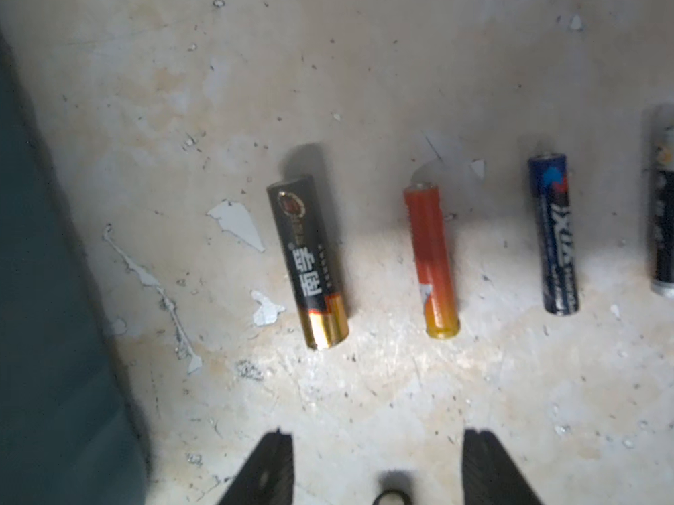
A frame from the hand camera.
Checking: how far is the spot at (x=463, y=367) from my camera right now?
14.7 centimeters.
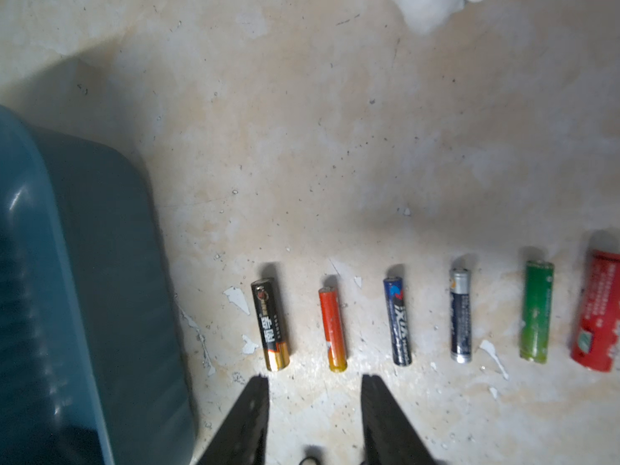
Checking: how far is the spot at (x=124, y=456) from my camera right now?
13.1 centimeters.
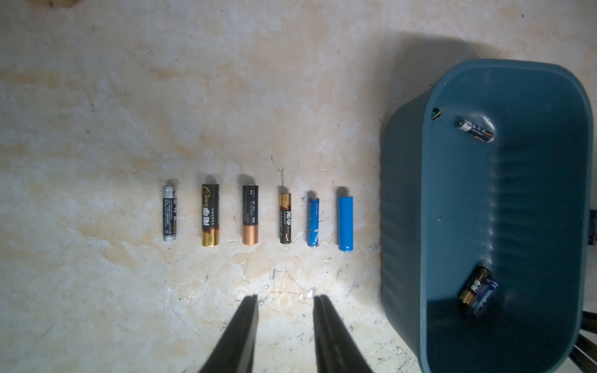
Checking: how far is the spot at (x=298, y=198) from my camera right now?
19.7 centimeters.
